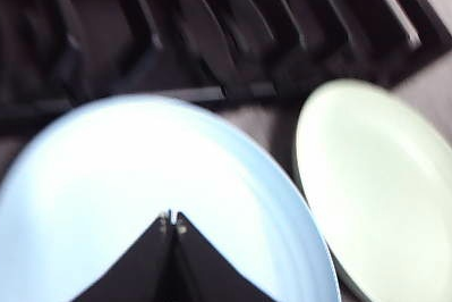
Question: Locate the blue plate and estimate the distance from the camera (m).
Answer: x=141, y=204, 0.31 m

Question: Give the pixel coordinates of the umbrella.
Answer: Not in view.

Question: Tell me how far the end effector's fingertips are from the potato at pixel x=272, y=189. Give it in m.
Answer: Not in frame.

